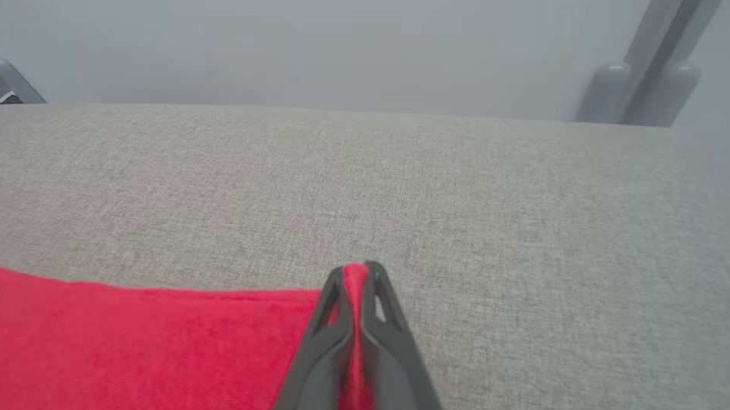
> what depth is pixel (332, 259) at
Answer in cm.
15.4 centimeters
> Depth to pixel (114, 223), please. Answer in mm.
174 millimeters
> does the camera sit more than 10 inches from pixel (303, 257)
No
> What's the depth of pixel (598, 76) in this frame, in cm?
41.2 centimeters
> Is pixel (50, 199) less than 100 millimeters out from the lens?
No
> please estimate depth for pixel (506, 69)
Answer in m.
0.431 meters
